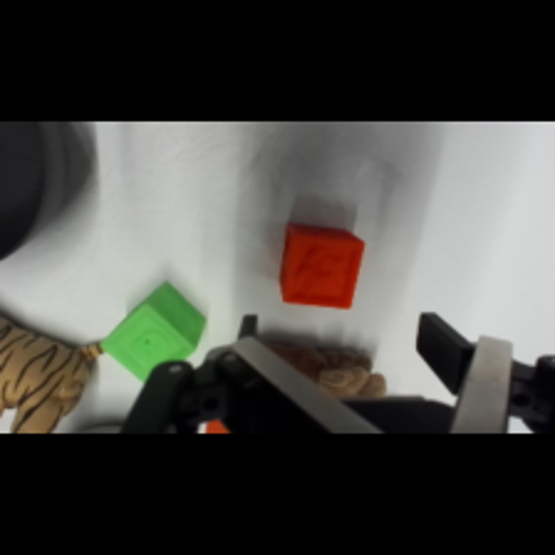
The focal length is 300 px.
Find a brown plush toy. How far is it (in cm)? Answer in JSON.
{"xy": [43, 377], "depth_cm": 24.7}
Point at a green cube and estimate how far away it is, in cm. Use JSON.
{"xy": [164, 328], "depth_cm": 23.7}
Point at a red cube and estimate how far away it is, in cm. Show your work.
Pixel: (320, 266)
Edges: (282, 263), (359, 271)
Size in the image = √((359 - 282)² + (271 - 263)²) = 77 px
Physical size ≈ 5.7 cm
Distance = focal length × physical size / size in the image = 300 × 5.7 / 77 = 22.2 cm
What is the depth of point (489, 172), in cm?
25.1
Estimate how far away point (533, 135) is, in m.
0.243
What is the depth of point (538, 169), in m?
0.251
